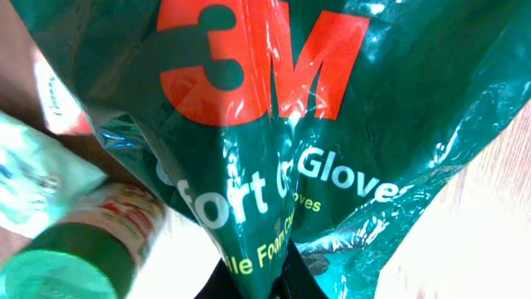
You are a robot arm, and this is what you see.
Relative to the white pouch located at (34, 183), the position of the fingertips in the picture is lower.
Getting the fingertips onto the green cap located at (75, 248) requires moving 0.106 meters to the left, 0.042 meters down and 0.040 meters forward.
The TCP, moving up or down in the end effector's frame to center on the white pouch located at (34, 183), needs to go 0.031 meters down.
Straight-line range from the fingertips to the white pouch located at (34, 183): 0.191 meters.
